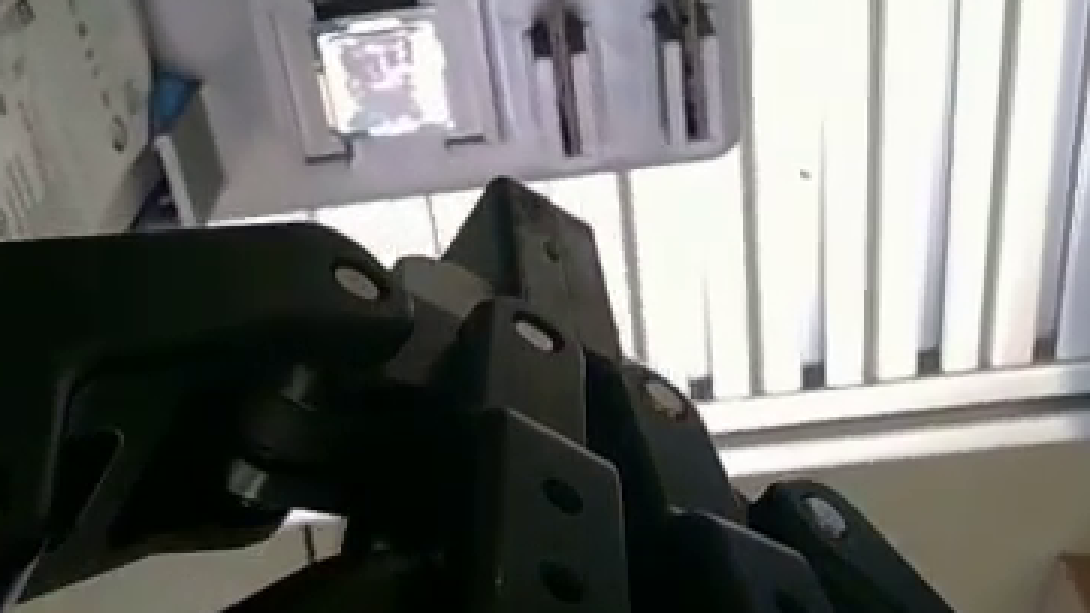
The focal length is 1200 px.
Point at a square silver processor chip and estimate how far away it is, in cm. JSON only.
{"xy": [381, 61], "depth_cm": 34.1}
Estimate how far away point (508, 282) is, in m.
0.138
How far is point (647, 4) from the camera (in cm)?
34.1
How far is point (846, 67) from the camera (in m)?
0.360
